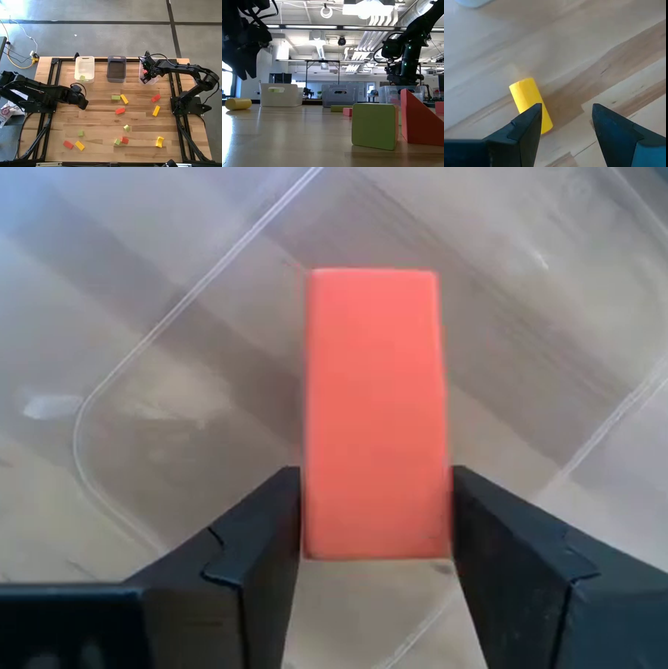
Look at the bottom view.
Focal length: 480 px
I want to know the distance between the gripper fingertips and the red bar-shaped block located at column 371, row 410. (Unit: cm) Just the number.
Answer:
1.9
